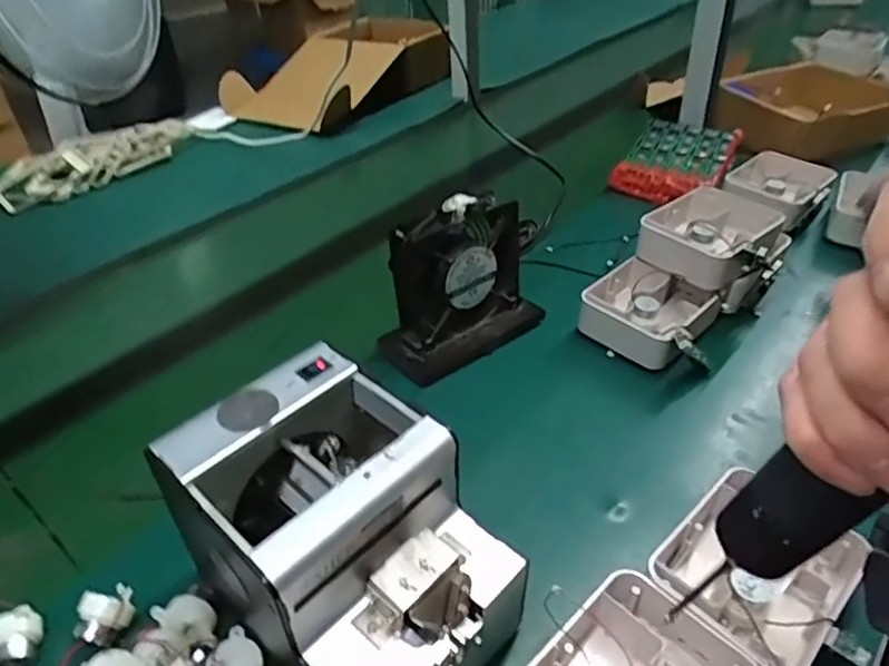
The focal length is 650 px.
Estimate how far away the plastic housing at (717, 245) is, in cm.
66.6
